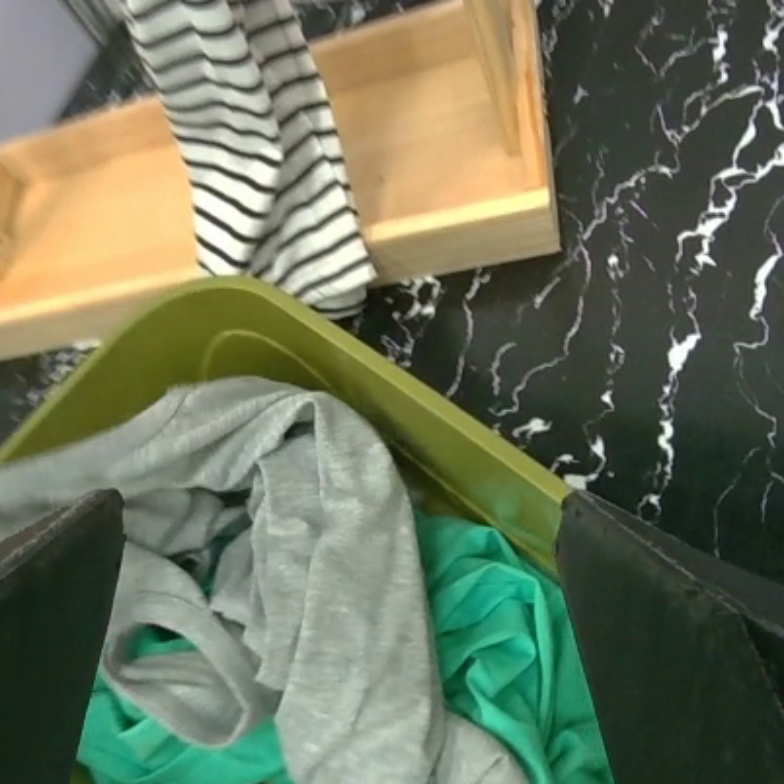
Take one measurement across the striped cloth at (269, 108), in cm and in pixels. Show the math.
Physical size ≈ 10.8 cm
Opposite edges: (175, 139), (324, 91)
Apparent size = √((324 - 175)² + (139 - 91)²) = 157 px
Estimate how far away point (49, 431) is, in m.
0.425
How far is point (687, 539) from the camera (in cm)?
42.6
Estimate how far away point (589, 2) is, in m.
0.637
